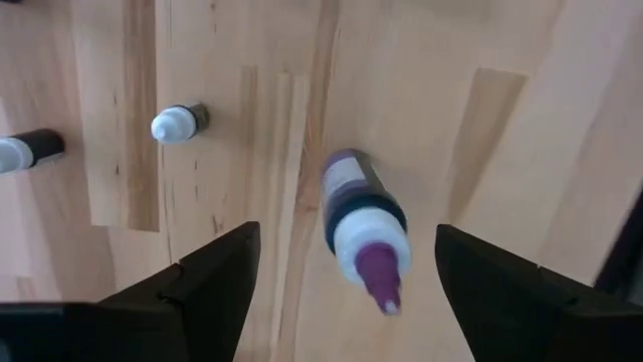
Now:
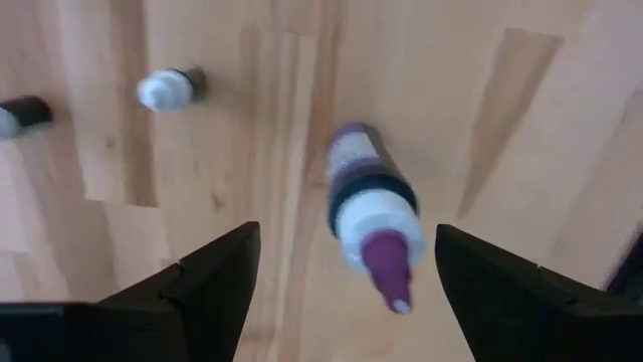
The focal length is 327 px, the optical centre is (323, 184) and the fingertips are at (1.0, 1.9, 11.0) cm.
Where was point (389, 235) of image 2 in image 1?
[380, 247]
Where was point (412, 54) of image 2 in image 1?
[396, 89]
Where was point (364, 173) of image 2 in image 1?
[356, 193]
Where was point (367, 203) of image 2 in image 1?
[360, 219]
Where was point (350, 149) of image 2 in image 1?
[342, 172]
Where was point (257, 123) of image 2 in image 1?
[254, 153]
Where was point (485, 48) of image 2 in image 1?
[460, 84]
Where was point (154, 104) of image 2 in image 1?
[163, 136]
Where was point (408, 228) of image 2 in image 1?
[397, 242]
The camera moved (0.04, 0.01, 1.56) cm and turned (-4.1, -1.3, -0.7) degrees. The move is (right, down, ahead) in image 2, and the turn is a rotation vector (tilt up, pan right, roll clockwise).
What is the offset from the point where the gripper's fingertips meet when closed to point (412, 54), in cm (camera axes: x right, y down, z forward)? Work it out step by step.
Match in image 1: (396, 89)
Lens distortion: small, but there's too little parallax to triangulate reliably
Estimated depth ≈ 17.3 cm
Right of the camera = (x - centre x) * depth / focal length = (412 - 323) * 17.3 / 327 = 4.7 cm
Down from the camera = (y - centre y) * depth / focal length = (54 - 184) * 17.3 / 327 = -6.9 cm
Offset = (right, down, depth) - fingertips = (4.7, -6.9, 17.3) - (1.0, 1.9, 11.0) = (3.7, -8.8, 6.3) cm
If I closed now, would that point be between the fingertips? no
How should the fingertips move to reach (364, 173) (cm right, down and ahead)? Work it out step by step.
Match in image 1: (356, 193)
Lens distortion: small
With the camera's turn undone = (356, 193) rotated by (4.1, 1.3, 0.7) degrees = (364, 170)
Shift in y = 170 - 173 = -3 px, too small to triangulate
Estimated depth ≈ 11.9 cm
Right of the camera = (x - centre x) * depth / focal length = (364 - 323) * 11.9 / 327 = 1.5 cm
Down from the camera = (y - centre y) * depth / focal length = (173 - 184) * 11.9 / 327 = -0.4 cm
Offset = (right, down, depth) - fingertips = (1.5, -0.4, 11.9) - (1.0, 1.9, 11.0) = (0.5, -2.3, 0.9) cm
If I closed now, would that point be between the fingertips? no
